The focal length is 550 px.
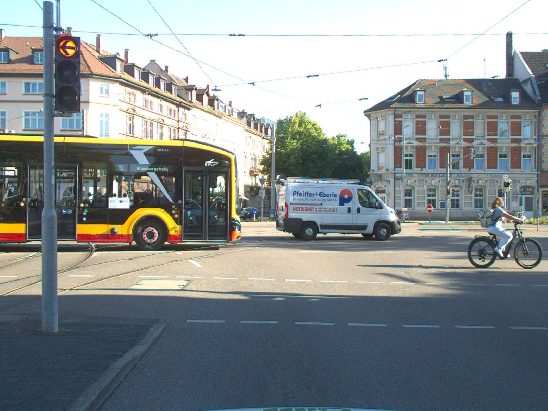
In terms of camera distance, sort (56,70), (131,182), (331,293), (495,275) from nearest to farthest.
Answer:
1. (56,70)
2. (331,293)
3. (495,275)
4. (131,182)

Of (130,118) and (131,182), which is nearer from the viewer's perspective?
(131,182)

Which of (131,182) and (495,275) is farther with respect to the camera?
(131,182)

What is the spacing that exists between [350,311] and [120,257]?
845 centimetres

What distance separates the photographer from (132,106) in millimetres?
61699

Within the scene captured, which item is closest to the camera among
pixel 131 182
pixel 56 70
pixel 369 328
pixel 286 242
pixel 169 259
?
pixel 56 70

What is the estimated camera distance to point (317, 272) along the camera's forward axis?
39.2ft

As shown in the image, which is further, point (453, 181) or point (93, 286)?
point (453, 181)

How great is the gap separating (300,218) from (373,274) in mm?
9607

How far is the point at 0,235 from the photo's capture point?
1589 cm

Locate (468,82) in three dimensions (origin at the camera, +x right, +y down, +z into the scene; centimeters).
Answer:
(2190, -1323, 6220)

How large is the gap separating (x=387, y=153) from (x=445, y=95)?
29.6 feet

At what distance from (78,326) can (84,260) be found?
7.83 meters

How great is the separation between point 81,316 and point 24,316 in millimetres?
695

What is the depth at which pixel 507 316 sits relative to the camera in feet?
25.4

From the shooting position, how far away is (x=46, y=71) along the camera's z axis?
607cm

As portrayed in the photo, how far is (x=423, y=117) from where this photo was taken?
57.8m

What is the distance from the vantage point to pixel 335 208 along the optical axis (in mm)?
21661

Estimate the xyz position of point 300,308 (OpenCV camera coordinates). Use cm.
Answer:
(38, 141, 799)

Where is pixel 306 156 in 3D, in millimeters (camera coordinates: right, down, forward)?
(4051, -5853, 68655)

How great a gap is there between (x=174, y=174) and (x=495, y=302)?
460 inches

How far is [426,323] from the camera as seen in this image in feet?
23.5

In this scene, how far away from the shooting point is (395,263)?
13.8 meters
